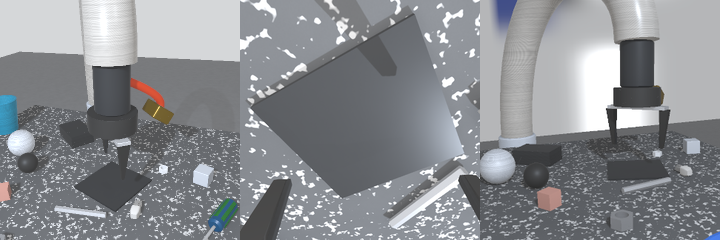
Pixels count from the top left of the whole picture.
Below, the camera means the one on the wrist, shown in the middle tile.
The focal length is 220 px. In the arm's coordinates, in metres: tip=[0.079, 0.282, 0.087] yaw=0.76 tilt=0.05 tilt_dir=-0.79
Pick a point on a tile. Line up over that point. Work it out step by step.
Tile: at (367, 112)
Going straight down, the gripper lands at: (370, 129)
Gap right in the picture ≈ -0.002 m
Gap up in the picture ≈ 0.013 m
Picture right, in the arm's axes = (cos(yaw), sin(yaw)) = (cos(0.76), sin(0.76)) = (0.725, 0.689)
Picture up, in the arm's axes = (-sin(yaw), cos(yaw)) = (-0.689, 0.725)
Move = gap right × picture right + gap up × picture up = -0.002 × (0.725, 0.689) + 0.013 × (-0.689, 0.725) = (-0.010, 0.008) m
Goal = tip + move = (0.079, 0.282) + (-0.010, 0.008) = (0.069, 0.290) m
Distance to move = √((-0.010)² + 0.008²) = 0.013 m
Lined up to begin with (within 0.02 m)? 0.013 < 0.02, so yes
